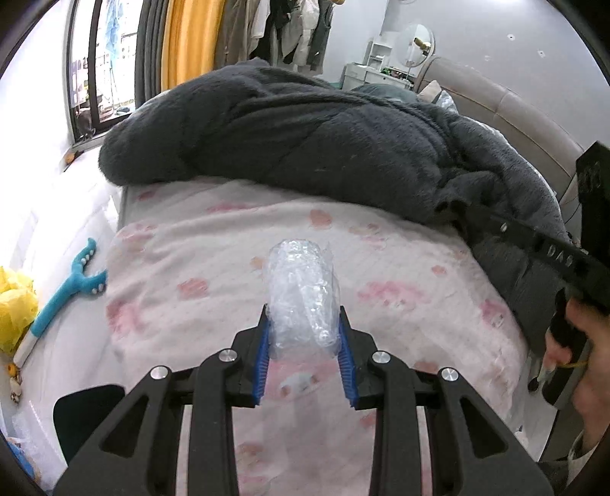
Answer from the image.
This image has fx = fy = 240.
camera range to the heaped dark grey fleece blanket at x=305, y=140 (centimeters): 29
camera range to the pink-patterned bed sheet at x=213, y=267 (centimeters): 20
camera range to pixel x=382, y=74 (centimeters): 158
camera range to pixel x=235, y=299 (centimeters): 19
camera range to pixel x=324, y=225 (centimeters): 29
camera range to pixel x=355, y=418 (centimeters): 13
